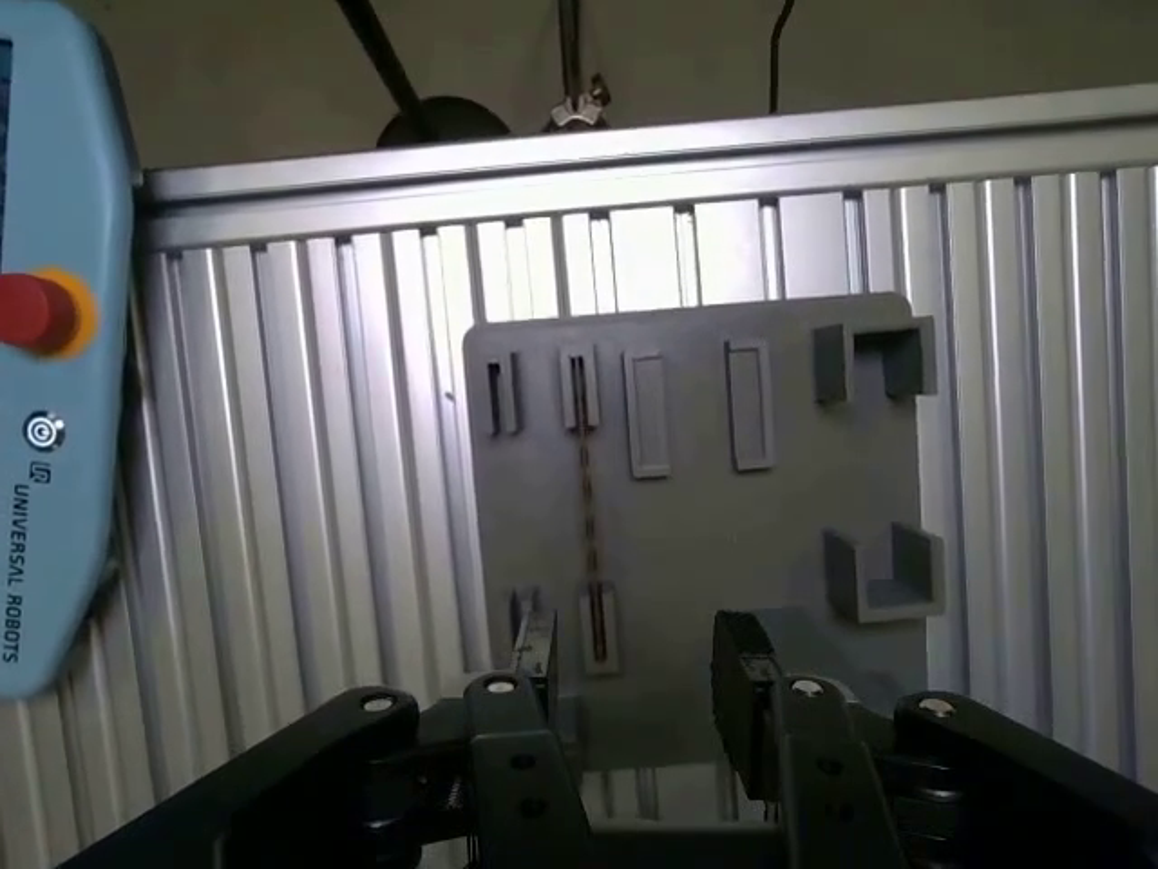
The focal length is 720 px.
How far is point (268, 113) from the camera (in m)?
1.066
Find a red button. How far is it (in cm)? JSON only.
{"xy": [38, 308], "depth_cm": 27.4}
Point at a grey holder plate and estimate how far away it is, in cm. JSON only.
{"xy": [753, 435], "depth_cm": 32.2}
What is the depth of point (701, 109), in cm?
108.2
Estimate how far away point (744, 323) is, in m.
0.325
